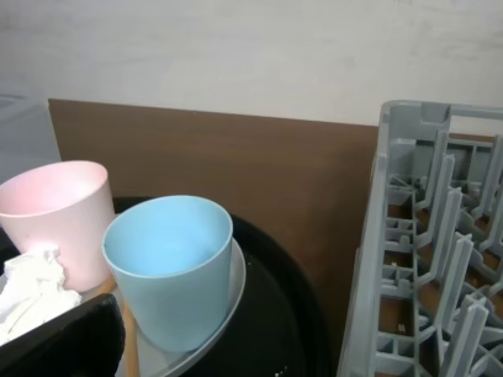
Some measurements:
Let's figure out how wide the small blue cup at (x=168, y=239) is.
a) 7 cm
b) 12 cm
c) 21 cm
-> a)
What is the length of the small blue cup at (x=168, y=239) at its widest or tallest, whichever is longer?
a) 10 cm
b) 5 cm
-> a)
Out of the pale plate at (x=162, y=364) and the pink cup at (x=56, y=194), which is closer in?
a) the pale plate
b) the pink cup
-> a)
